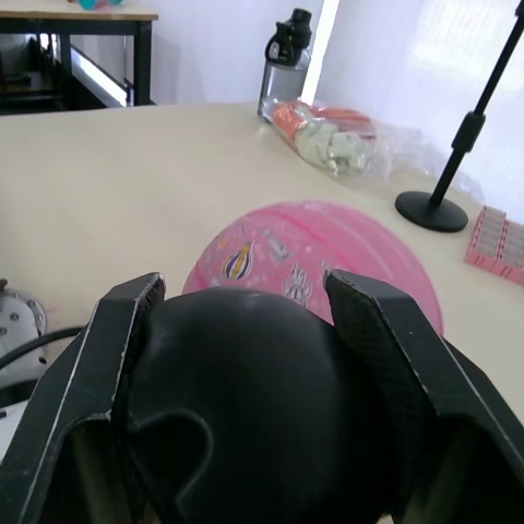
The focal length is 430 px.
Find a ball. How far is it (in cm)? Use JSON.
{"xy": [280, 248], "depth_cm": 25.6}
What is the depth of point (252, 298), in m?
0.078
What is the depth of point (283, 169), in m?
0.718
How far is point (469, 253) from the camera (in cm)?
55.7
